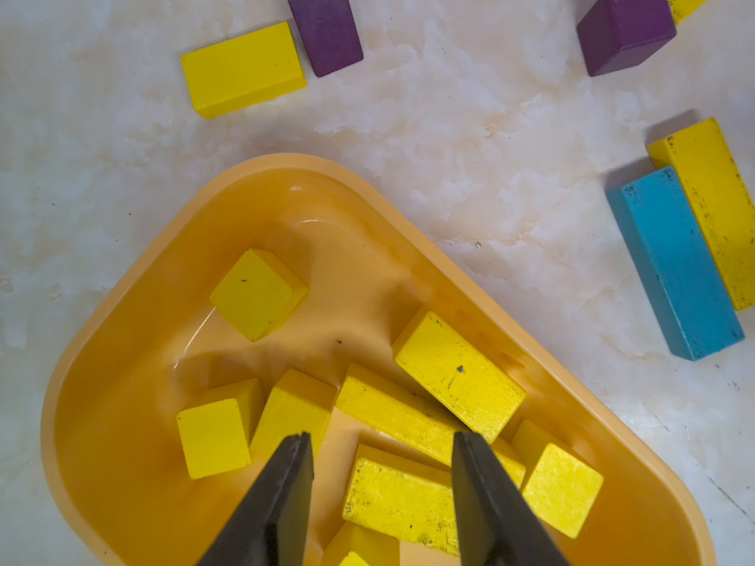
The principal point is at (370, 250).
> Please report the offset of the bar from the fingertips as a signed x, y, z triple in meters along the camera axes x right, y down, z forward.
0.176, -0.064, 0.102
